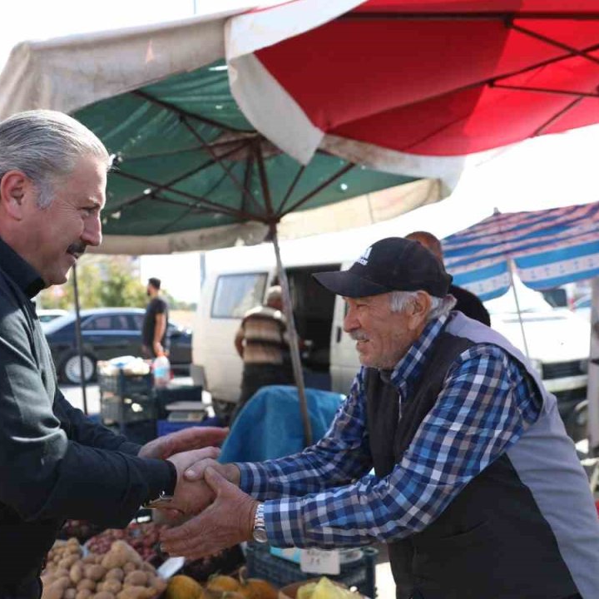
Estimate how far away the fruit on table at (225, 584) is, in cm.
365.8
